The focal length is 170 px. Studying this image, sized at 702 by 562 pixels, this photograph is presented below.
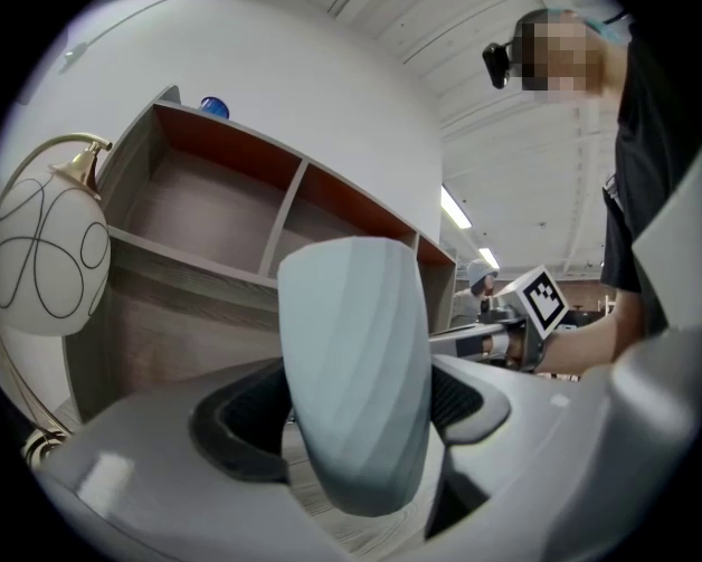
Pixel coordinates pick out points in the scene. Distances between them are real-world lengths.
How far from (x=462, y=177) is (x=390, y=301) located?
8.363 feet

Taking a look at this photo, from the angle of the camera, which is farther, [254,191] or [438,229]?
[438,229]

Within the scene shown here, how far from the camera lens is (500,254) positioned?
10.423ft

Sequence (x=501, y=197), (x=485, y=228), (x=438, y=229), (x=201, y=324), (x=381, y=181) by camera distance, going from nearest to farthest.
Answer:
(x=201, y=324) < (x=381, y=181) < (x=438, y=229) < (x=501, y=197) < (x=485, y=228)

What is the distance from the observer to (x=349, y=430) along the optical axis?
0.062 metres

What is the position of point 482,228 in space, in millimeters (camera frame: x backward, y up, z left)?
(-2590, 974, -2441)

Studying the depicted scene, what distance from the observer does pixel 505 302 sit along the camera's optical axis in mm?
171

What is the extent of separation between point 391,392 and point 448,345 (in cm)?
12.8

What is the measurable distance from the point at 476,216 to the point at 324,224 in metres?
3.055

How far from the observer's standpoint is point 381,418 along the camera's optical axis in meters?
0.061

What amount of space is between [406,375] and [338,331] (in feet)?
0.117

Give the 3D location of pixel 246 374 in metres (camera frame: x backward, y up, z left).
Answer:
(-0.067, -0.045, 0.049)

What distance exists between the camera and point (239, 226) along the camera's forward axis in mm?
298

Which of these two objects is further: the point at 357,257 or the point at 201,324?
the point at 201,324

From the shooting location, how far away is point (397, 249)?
76mm

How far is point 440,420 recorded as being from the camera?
7.5cm

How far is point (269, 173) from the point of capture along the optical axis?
286mm

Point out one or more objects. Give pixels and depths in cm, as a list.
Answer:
- cup (357, 383): 6.3 cm
